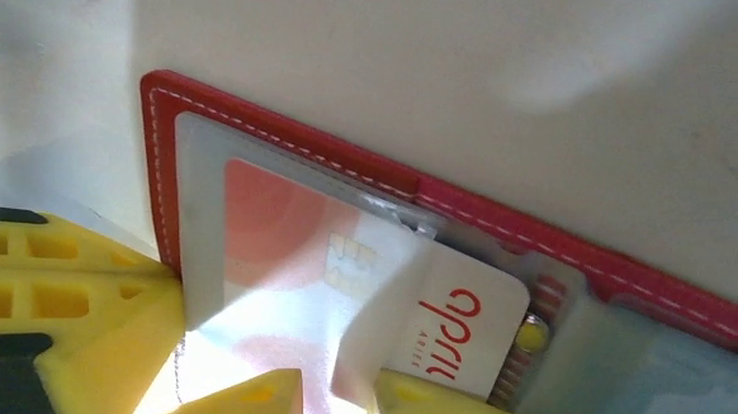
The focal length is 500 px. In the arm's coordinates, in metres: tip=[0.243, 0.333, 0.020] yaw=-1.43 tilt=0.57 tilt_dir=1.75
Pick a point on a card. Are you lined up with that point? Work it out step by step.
Card: at (294, 252)
Spot straight below the gripper: (346, 381)
Error right in the image ≈ -0.011 m
Error up in the image ≈ 0.026 m
Image right, in the arm's axes = (cos(yaw), sin(yaw)) = (cos(-1.43), sin(-1.43)) = (0.140, -0.990)
Image up, in the arm's axes = (-sin(yaw), cos(yaw)) = (0.990, 0.140)
Move = error right · image right + error up · image up = -0.011 · (0.140, -0.990) + 0.026 · (0.990, 0.140) = (0.024, 0.015) m
New position = tip + move = (0.243, 0.333) + (0.024, 0.015) = (0.267, 0.348) m
Length of the move = √(0.024² + 0.015²) = 0.028 m
Lined up (within 0.02 m)? 0.028 ≥ 0.02, so no
